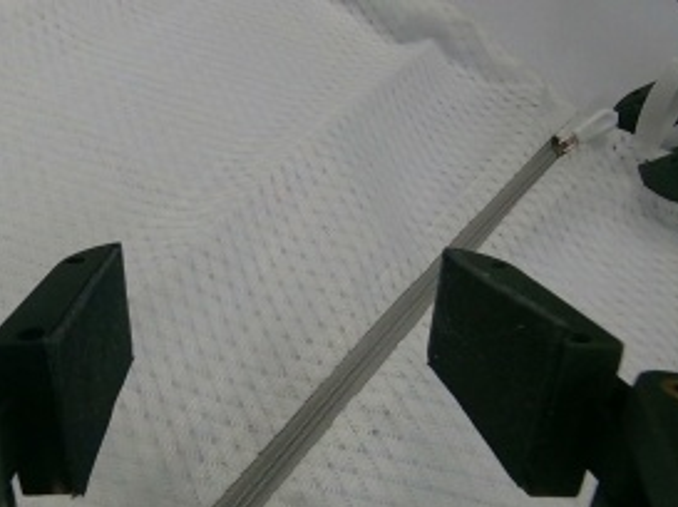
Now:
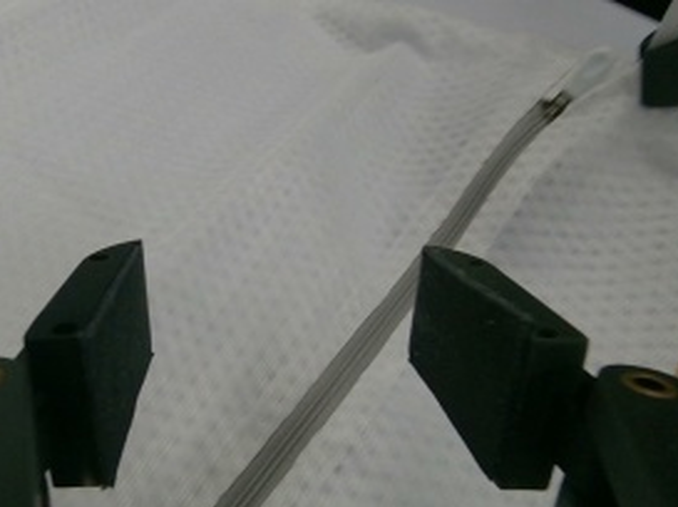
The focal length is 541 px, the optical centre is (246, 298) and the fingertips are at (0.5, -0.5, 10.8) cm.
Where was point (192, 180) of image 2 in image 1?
[223, 161]
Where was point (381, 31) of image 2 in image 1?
[413, 23]
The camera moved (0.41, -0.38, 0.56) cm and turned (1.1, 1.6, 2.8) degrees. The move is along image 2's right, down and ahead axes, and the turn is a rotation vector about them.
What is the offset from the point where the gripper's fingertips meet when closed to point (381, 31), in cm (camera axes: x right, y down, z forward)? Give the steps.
In image 1: (413, 23)
Lens distortion: small
Corrected for the turn = (413, 23) rotated by (-1.1, -1.6, -2.8) degrees = (382, 31)
Parallax in x = 382 − 381 = 1 px, too small to triangulate
Depth by eye ≈ 29.0 cm
Right of the camera ≈ 7.3 cm
Down from the camera ≈ -14.5 cm
Offset = (right, down, depth) − fingertips = (7.3, -14.5, 29.0) − (0.5, -0.5, 10.8) = (6.8, -14.0, 18.2) cm
Between the fingers? no
